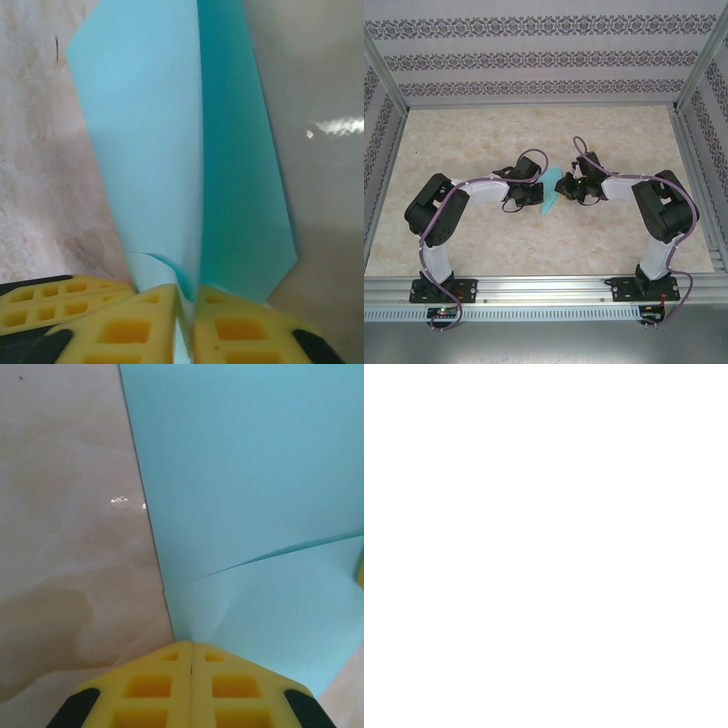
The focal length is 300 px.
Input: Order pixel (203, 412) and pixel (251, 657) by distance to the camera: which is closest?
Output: Pixel (203, 412)
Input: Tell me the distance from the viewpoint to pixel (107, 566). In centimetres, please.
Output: 7.9 centimeters
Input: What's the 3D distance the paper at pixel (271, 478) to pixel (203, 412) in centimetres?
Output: 3.0 centimeters
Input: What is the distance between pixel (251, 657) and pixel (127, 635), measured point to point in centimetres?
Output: 4.7 centimeters
